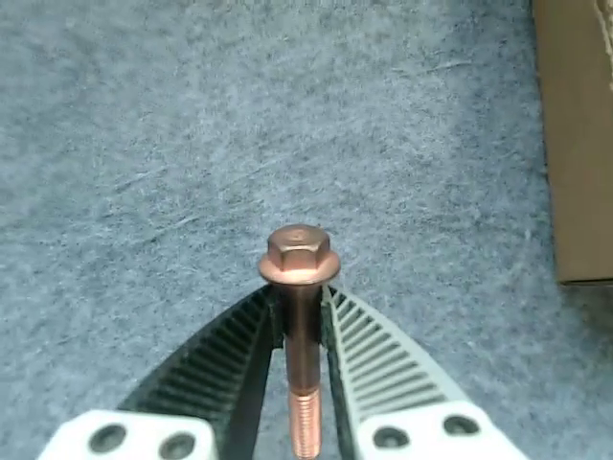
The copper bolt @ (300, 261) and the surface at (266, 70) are 104 mm apart.
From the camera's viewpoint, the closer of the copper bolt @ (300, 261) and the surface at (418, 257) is the copper bolt @ (300, 261).
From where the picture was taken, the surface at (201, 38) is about 189 mm away.
